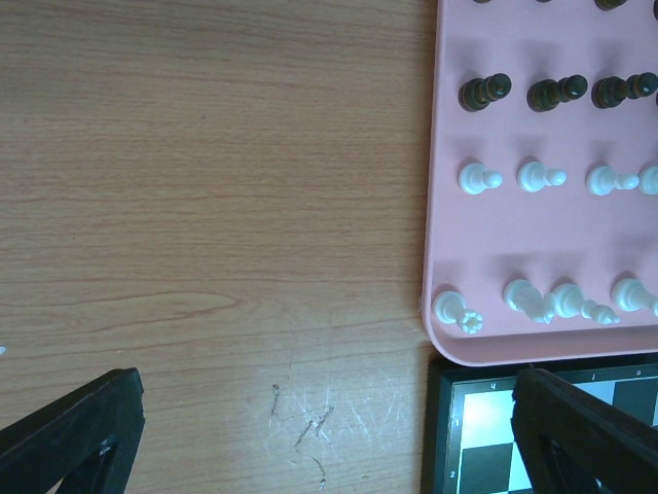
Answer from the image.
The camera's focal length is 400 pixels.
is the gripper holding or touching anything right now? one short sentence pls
No, the jaws are open with nothing between them.
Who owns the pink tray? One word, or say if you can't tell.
Unknown
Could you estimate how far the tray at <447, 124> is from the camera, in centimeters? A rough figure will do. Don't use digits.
twenty centimetres
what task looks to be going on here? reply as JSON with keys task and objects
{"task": "probably moving chess pieces between the tray and the board", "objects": ["chess pieces", "pink tray", "chessboard"]}
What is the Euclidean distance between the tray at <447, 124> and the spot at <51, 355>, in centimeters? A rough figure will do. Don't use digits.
twenty-two centimetres
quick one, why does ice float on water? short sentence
Ice floats because it is less dense than liquid water.
